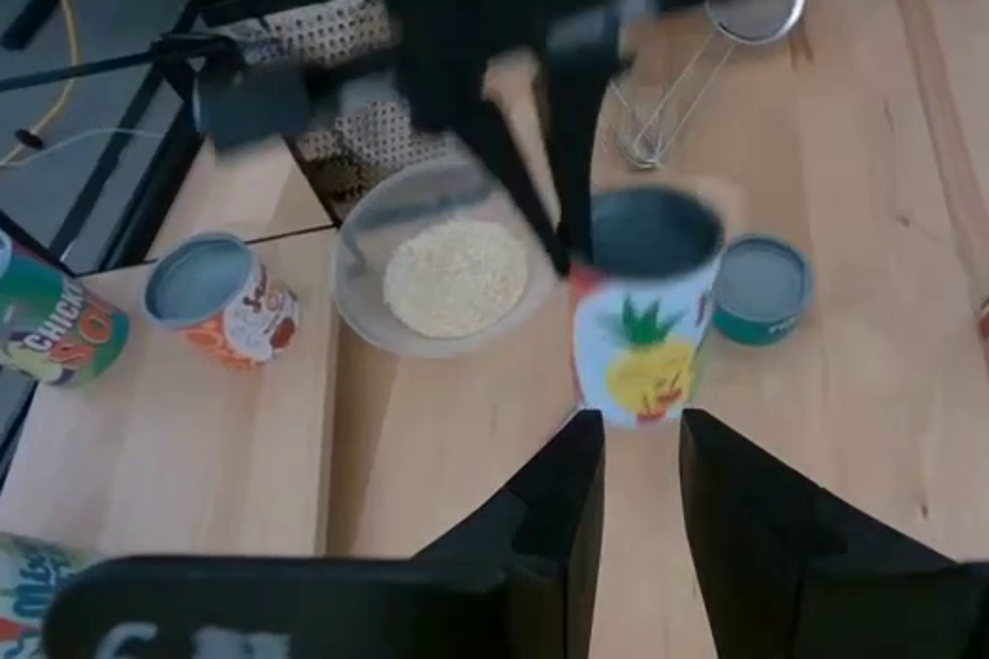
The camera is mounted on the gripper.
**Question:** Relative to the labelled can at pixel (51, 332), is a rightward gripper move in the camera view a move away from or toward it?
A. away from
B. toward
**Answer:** A. away from

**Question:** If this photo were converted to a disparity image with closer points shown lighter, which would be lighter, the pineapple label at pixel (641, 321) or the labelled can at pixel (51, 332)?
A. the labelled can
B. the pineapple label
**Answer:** B. the pineapple label

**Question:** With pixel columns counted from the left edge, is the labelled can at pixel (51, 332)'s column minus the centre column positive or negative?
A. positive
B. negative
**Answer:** B. negative

